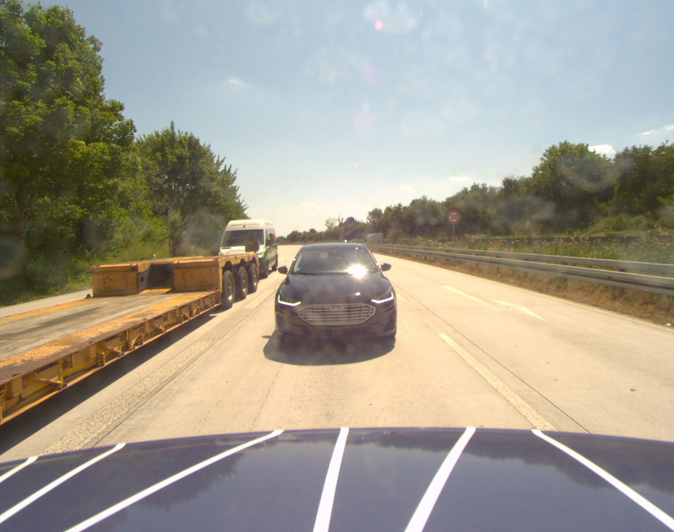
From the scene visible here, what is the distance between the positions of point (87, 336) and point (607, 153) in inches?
1692

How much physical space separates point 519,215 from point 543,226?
7564mm

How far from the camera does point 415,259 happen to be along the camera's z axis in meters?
24.8

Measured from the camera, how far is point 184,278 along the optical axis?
26.2ft

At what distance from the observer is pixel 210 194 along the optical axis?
119 ft

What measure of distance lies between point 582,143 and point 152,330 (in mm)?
43061

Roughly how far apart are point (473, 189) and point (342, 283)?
191 ft

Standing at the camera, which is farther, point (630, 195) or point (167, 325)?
point (630, 195)

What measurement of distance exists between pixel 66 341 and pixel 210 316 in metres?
2.87

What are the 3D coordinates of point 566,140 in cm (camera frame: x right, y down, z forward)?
(2287, -1254, 3583)

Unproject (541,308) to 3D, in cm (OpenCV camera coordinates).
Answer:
(445, 92, 809)

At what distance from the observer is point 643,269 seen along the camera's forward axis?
797cm

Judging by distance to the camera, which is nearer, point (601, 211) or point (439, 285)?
point (439, 285)

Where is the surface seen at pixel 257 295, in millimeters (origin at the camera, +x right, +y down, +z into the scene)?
(-2440, 885, 11691)

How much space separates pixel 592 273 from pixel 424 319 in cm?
482

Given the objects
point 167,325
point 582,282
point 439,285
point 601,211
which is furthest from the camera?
point 601,211

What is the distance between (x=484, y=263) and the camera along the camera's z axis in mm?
14473

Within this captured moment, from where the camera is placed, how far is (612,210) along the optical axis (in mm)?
29738

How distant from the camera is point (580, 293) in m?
8.96

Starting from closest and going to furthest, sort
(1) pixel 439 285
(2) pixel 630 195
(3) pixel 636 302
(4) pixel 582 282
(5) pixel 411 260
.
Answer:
(3) pixel 636 302 → (4) pixel 582 282 → (1) pixel 439 285 → (5) pixel 411 260 → (2) pixel 630 195

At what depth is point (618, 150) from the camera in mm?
30386

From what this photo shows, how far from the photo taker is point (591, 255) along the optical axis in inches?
412

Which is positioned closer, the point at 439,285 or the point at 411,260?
the point at 439,285
